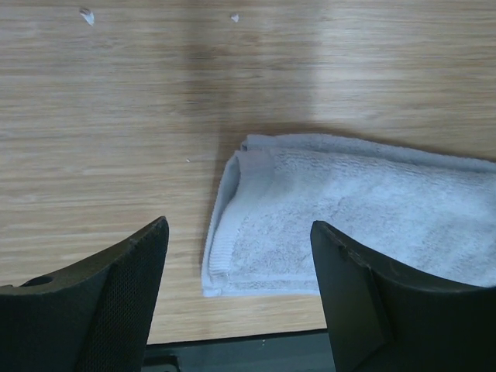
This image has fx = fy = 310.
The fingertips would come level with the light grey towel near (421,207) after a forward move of 33 mm.
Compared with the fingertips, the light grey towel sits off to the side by 115 mm right.
